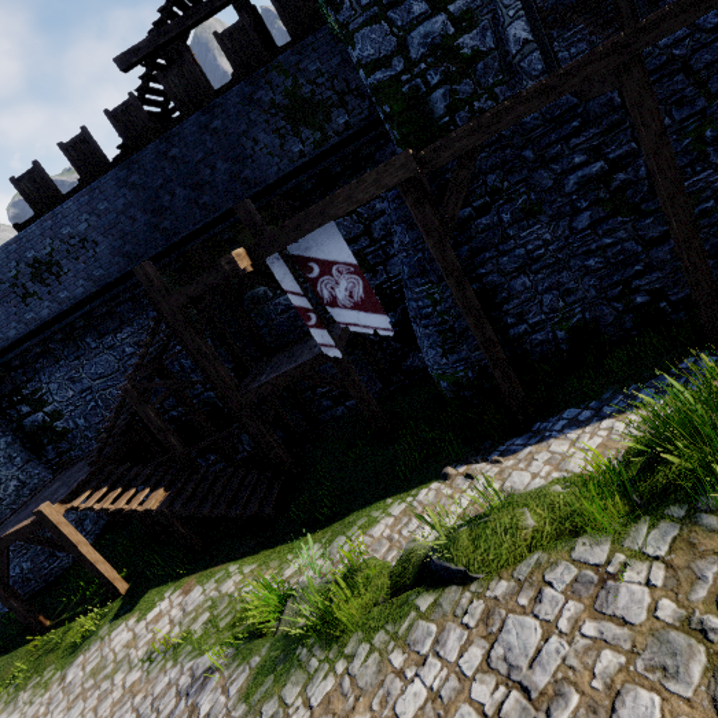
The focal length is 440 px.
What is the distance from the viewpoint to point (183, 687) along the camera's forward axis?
776cm

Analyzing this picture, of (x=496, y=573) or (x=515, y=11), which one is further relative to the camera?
(x=515, y=11)

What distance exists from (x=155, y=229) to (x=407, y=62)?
8802 mm

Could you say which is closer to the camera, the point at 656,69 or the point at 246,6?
the point at 656,69

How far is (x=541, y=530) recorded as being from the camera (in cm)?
469

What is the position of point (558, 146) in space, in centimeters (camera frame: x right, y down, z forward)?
(438, -469, 910)

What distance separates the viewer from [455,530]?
568cm

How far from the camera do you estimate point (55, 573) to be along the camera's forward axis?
1634 centimetres

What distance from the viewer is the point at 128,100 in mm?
13117

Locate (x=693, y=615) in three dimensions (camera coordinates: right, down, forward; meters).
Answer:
(2.38, 1.80, 3.08)

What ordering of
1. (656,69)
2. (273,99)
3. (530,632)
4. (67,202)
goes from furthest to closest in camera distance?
(67,202) → (273,99) → (656,69) → (530,632)

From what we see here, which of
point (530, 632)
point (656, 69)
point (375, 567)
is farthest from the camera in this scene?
point (656, 69)

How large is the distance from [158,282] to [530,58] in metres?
9.93

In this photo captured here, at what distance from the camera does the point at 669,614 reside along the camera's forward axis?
126 inches

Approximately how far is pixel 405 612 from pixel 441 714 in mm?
1270

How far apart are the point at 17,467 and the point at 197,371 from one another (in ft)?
23.6

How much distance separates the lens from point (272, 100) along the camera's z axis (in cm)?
1189

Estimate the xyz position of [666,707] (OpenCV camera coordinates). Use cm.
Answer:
(198, 222, 283)

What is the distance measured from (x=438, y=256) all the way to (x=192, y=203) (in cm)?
859

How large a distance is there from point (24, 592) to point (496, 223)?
1914 cm

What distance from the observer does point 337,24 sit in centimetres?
949

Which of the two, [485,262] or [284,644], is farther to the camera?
[485,262]

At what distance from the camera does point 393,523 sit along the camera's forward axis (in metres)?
8.76
